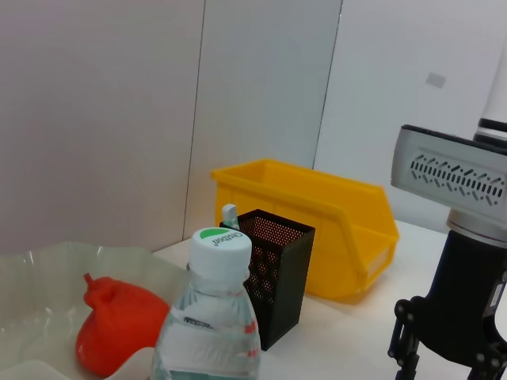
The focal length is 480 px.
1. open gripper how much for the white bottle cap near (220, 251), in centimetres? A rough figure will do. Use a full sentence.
The white bottle cap near (220, 251) is approximately 3 centimetres in width.
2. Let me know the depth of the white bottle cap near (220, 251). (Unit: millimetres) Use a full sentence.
The distance from the camera to the white bottle cap near (220, 251) is 237 millimetres.
